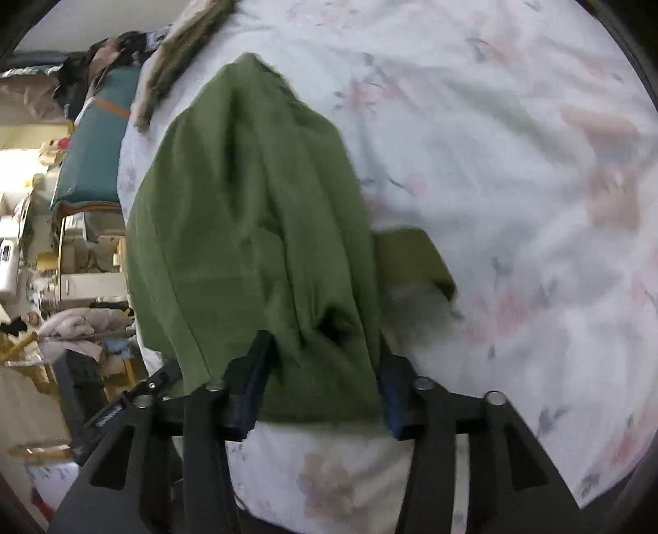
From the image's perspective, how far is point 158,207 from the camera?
0.133 meters

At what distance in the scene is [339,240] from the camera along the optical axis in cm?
9.8

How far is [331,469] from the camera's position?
0.146 m

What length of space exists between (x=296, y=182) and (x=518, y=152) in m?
0.105

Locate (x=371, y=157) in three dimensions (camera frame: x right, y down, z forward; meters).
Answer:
(0.028, -0.065, 0.128)

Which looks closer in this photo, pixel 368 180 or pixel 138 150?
pixel 368 180

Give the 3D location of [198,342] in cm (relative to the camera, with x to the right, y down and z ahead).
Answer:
(-8.0, 4.6, 15.1)

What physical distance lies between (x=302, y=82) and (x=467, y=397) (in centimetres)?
22.3

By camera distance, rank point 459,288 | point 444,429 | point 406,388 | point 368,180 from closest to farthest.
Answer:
1. point 444,429
2. point 406,388
3. point 459,288
4. point 368,180

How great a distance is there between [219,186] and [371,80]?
0.114 meters

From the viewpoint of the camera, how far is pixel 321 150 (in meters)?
0.107

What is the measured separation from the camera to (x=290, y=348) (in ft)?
0.357

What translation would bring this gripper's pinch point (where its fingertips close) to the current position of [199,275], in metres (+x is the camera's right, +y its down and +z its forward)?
(-0.072, -0.035, 0.008)

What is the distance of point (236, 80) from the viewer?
0.351ft

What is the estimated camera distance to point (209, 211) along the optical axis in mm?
126

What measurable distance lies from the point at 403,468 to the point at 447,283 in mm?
116

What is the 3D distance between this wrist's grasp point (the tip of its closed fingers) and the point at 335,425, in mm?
64

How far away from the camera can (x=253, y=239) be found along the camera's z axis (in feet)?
0.361

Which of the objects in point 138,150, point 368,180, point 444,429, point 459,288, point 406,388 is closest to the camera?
point 444,429

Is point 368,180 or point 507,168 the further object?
point 368,180

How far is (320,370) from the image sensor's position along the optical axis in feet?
0.351

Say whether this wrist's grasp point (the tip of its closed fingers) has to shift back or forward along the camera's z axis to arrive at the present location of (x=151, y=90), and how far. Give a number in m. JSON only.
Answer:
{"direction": "forward", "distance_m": 0.163}

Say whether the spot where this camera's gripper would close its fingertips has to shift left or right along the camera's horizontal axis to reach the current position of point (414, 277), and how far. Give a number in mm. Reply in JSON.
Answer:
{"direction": "right", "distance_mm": 39}

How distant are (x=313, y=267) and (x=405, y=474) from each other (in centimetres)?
13.9

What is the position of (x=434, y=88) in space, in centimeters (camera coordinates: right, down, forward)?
(6.2, -10.1, 10.0)

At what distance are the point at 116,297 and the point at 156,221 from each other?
2.539 m

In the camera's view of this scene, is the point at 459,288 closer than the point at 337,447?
Yes
